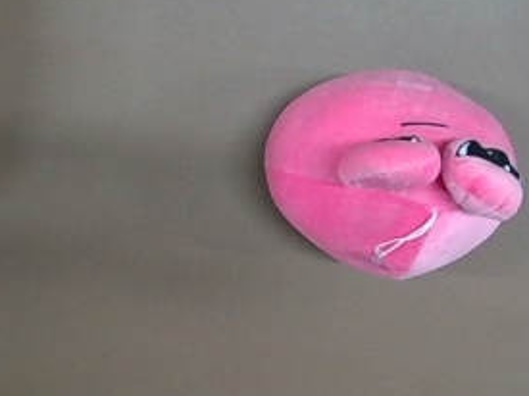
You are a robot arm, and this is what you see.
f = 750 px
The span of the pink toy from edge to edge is 6.6 inches.
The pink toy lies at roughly 17.4 inches from the camera.
